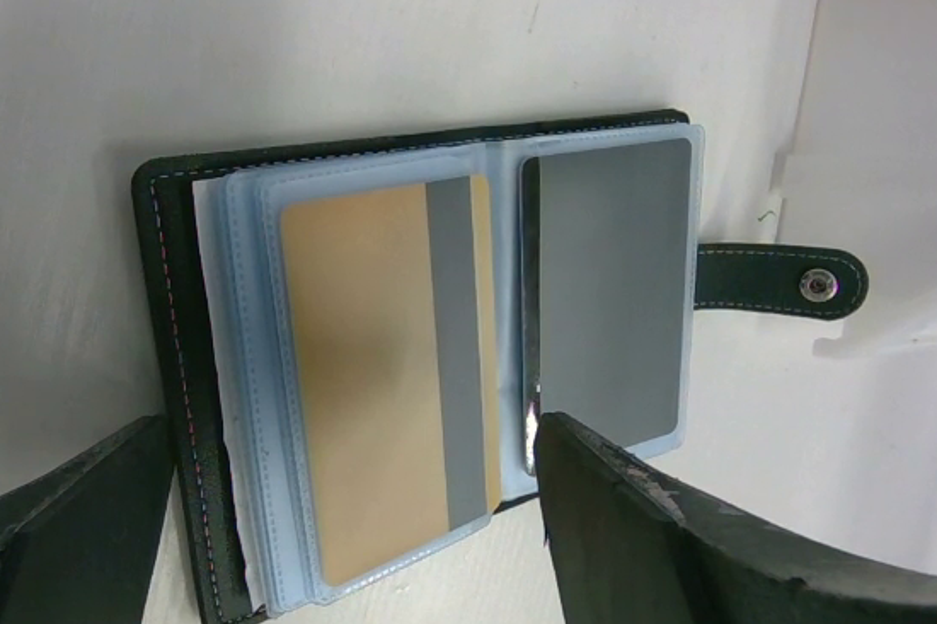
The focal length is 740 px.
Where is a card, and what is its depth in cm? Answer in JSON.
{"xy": [387, 248], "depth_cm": 15.5}
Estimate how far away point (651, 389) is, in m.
0.21
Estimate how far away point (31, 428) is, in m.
0.14
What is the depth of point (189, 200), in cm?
13.7
